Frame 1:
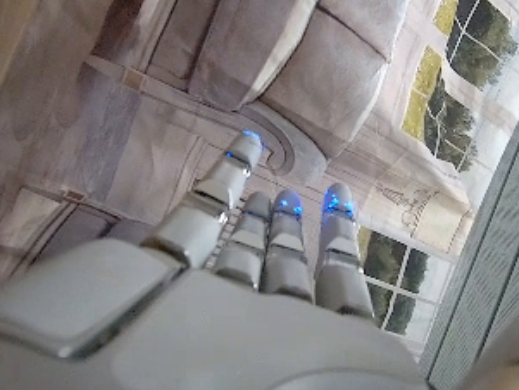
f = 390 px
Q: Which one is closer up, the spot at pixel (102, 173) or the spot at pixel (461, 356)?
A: spot at pixel (102, 173)
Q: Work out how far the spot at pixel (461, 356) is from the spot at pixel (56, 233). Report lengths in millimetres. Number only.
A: 1475
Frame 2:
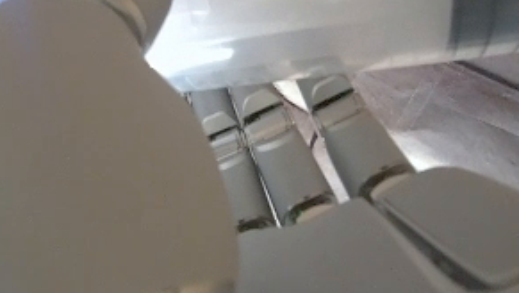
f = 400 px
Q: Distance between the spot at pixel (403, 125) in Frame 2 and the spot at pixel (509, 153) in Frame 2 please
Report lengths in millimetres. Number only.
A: 101
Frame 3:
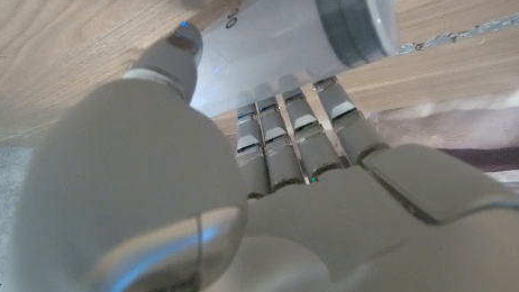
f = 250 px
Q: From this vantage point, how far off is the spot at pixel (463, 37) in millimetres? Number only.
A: 191
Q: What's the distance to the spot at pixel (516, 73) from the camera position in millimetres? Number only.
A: 285
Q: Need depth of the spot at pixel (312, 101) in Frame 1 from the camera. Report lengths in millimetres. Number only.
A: 596
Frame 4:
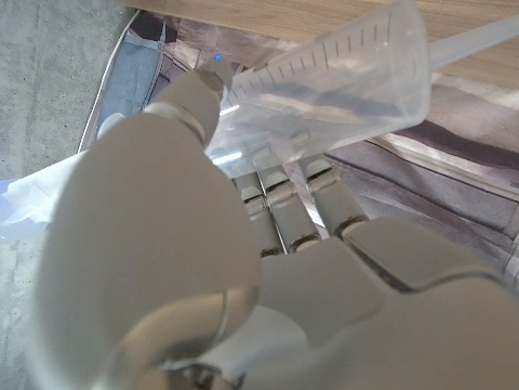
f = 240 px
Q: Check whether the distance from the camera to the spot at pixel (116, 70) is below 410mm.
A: no
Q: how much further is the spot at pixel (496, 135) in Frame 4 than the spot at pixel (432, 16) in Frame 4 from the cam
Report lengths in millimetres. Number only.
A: 108
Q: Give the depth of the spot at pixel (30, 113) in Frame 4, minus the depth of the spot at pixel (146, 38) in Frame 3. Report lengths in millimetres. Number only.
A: 516
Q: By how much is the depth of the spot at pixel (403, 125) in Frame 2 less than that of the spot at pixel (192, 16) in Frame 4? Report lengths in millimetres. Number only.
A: 161
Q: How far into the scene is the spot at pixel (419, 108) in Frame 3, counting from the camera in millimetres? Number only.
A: 425
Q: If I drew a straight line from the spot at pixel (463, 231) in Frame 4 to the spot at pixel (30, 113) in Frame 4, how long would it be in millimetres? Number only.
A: 1092
